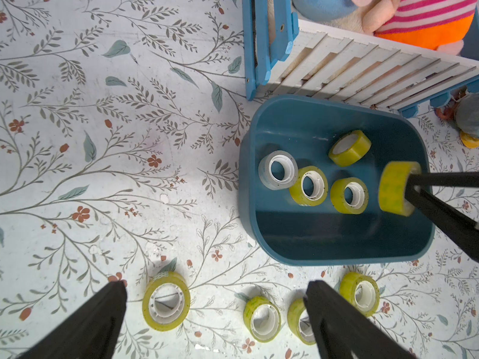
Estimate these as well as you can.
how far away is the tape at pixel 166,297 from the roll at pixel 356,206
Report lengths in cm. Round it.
About 27 cm
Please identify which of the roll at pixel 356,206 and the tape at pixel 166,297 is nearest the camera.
The tape
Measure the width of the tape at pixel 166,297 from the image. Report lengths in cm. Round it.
About 5 cm
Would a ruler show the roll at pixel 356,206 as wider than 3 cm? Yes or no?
Yes
